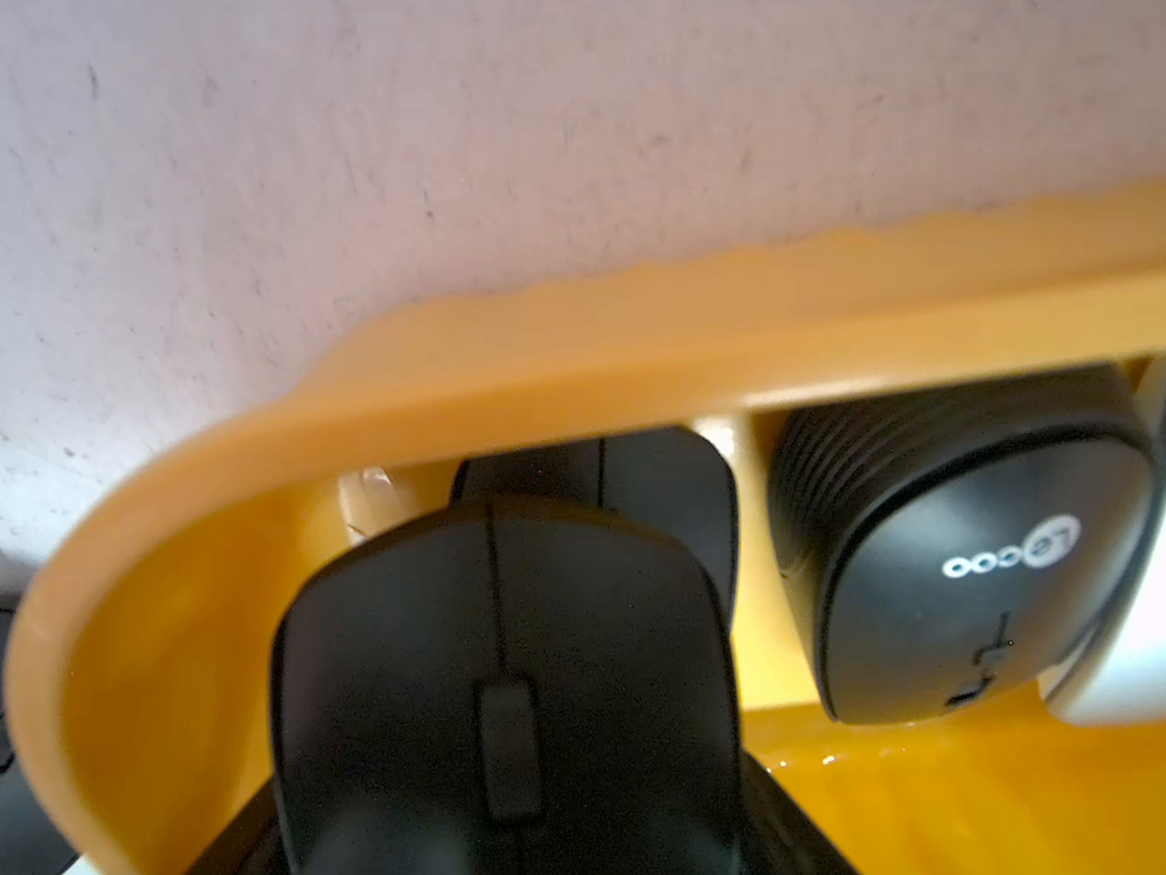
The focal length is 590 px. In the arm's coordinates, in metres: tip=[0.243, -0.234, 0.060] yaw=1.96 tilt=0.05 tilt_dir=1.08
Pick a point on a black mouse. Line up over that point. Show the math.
Black mouse: pixel (506, 706)
Where the gripper would land: (508, 567)
Gap right in the picture ≈ -0.002 m
Gap up in the picture ≈ 0.033 m, ignoring height (the point only appears below the landing spot because of the viewpoint)
Picture right, in the arm's axes = (cos(yaw), sin(yaw)) = (cos(1.96), sin(1.96)) = (-0.379, 0.925)
Picture up, in the arm's axes = (-sin(yaw), cos(yaw)) = (-0.925, -0.379)
Move = gap right · picture right + gap up · picture up = -0.002 · (-0.379, 0.925) + 0.033 · (-0.925, -0.379) = (-0.030, -0.014) m
Goal = tip + move = (0.243, -0.234) + (-0.030, -0.014) = (0.213, -0.248) m
Length of the move = √((-0.030)² + (-0.014)²) = 0.033 m
Lined up before the move (within 0.02 m)? 0.033 ≥ 0.02, so no
